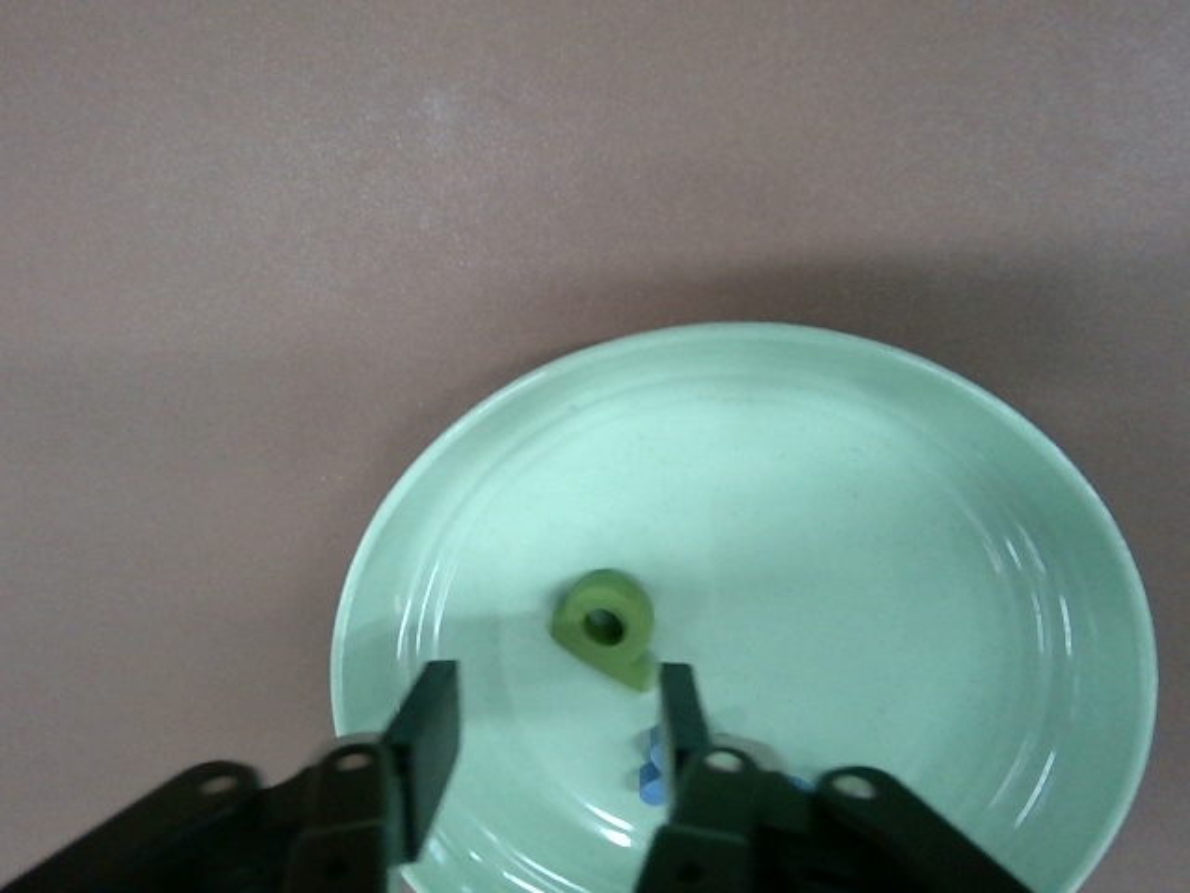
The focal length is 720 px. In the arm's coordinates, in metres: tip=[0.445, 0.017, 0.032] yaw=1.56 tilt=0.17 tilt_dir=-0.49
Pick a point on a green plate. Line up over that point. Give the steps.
Green plate: at (895, 586)
Where the gripper would land: (570, 661)
Gap right in the picture ~ 0.086 m
Gap up in the picture ~ 0.020 m
Picture right, in the arm's axes = (cos(yaw), sin(yaw)) = (cos(1.56), sin(1.56)) = (0.011, 1.000)
Picture up, in the arm's axes = (-sin(yaw), cos(yaw)) = (-1.000, 0.011)
Move = gap right * picture right + gap up * picture up = 0.086 * (0.011, 1.000) + 0.020 * (-1.000, 0.011) = (-0.019, 0.086) m
New position = tip + move = (0.445, 0.017) + (-0.019, 0.086) = (0.426, 0.103) m
Length of the move = sqrt((-0.019)**2 + 0.086**2) = 0.088 m
Lined up already (within 0.02 m)? 0.088 >= 0.02, so no
